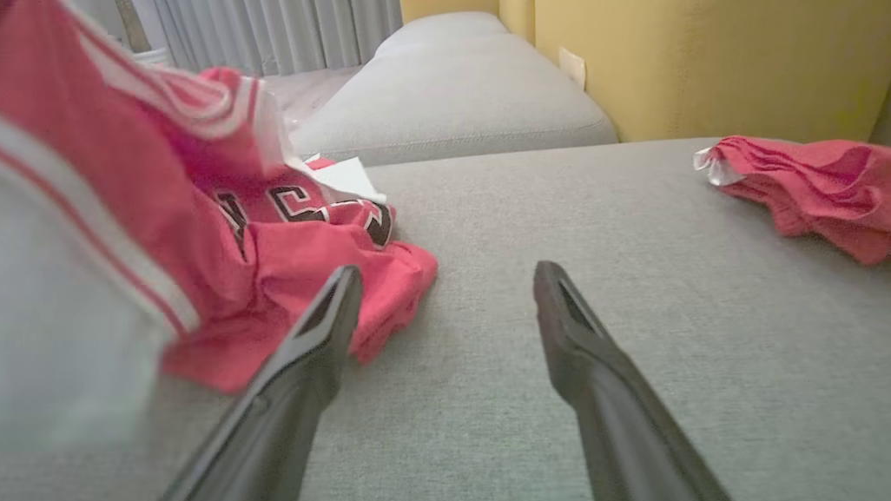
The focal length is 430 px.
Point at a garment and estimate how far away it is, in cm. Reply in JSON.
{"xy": [875, 196], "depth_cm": 20.4}
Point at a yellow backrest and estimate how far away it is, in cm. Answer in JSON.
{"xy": [729, 3], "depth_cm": 48.1}
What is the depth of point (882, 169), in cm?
20.7
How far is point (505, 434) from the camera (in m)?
0.180
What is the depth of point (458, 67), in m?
0.939
